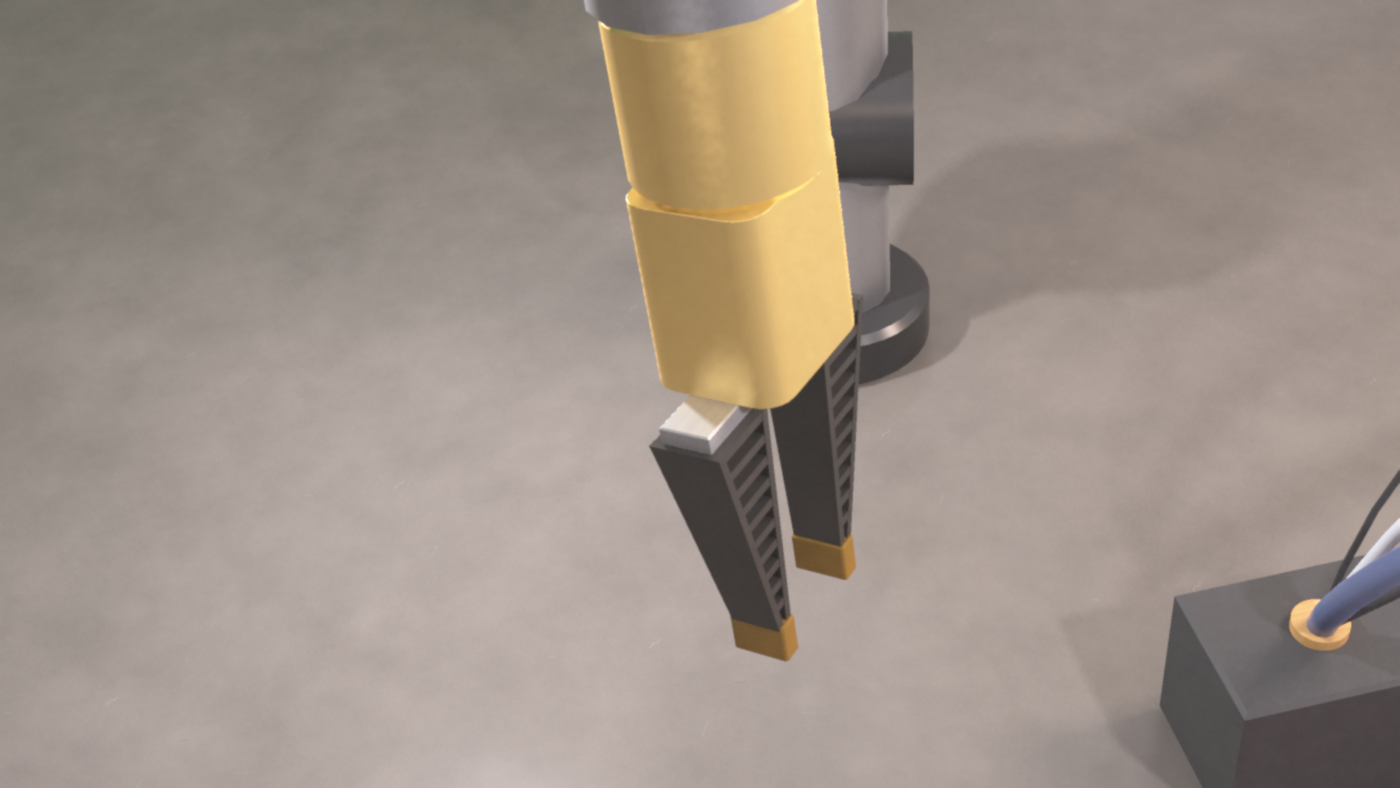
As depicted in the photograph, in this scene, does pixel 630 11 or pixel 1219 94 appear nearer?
pixel 630 11

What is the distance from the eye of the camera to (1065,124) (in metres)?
1.197

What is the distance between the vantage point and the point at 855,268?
0.986 metres

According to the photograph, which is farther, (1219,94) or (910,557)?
(1219,94)

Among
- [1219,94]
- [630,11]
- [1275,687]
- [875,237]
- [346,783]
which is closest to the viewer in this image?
[630,11]

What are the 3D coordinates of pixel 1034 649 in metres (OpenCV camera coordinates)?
(0.160, 0.122, 0.862)

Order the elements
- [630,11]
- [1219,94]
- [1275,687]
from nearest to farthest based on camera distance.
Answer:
1. [630,11]
2. [1275,687]
3. [1219,94]

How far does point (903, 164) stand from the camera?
0.928 metres

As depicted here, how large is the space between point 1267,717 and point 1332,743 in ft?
0.141

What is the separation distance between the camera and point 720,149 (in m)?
0.461

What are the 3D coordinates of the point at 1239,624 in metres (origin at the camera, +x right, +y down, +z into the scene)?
(0.228, 0.098, 0.763)

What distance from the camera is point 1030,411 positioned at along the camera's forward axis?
98.8 cm

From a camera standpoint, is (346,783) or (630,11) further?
(346,783)

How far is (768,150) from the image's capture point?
46.4 cm

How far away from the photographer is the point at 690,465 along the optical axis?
505mm

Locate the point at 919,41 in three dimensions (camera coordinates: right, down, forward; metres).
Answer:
(0.157, -0.253, 1.292)

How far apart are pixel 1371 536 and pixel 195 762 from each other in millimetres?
584

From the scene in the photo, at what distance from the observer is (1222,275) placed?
1.064 metres

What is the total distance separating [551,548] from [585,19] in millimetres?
552

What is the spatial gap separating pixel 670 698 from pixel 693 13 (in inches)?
18.97

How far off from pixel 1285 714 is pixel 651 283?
14.88 inches

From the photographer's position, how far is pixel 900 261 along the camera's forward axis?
3.417 feet
